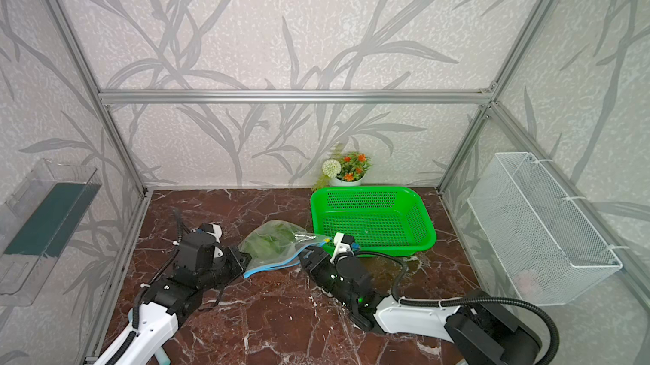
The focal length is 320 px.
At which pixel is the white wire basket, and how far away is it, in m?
(535, 250), 0.808 m
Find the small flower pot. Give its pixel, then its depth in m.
(350, 170), 1.091 m
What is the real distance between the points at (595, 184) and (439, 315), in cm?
50.8
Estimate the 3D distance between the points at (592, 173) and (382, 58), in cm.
56.9
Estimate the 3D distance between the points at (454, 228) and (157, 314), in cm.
104.2
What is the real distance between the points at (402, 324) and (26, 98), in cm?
94.2
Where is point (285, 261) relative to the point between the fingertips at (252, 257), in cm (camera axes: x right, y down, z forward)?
8.1, 1.1, 1.0
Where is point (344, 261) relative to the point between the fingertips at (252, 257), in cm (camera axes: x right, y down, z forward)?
20.5, -0.6, -10.7
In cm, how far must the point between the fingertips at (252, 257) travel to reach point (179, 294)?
25.9
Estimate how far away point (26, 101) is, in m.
0.719
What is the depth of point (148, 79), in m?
0.938
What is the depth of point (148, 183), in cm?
125.1
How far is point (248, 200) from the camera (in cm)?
119.3
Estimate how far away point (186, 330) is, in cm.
88.1
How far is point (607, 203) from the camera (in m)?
0.653
